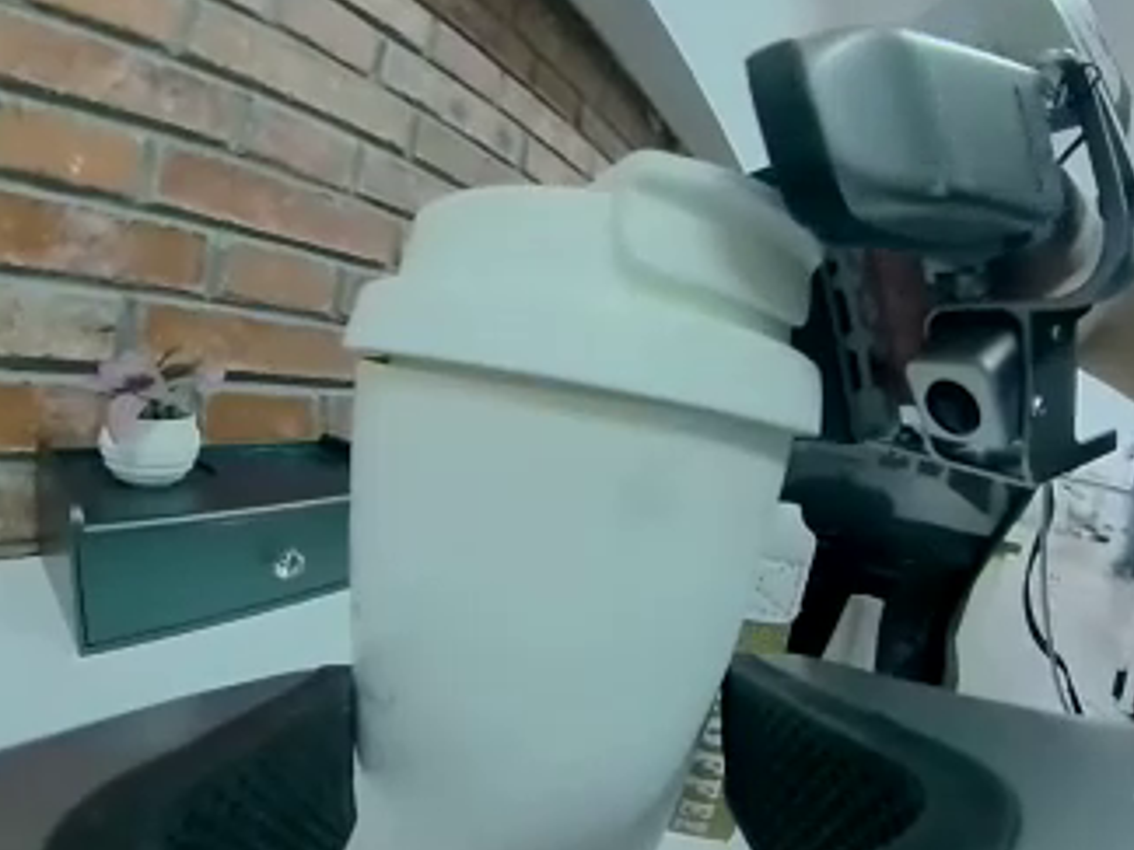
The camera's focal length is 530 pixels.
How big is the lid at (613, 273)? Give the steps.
Physical size: about 5.5 cm
Opposite edges: (409, 236), (805, 308)
Apparent size = sqrt((805 - 409)^2 + (308 - 236)^2) = 402 px
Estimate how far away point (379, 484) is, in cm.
7.1
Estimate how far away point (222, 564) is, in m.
0.269
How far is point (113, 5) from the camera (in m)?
0.252
